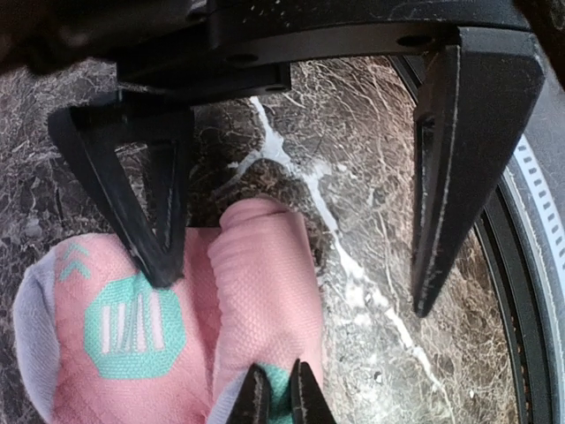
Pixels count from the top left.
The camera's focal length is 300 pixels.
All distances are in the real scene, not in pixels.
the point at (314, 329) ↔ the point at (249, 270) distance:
3.0 cm
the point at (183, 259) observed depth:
11.4 cm
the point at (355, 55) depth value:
6.5 cm
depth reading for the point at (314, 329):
9.6 cm
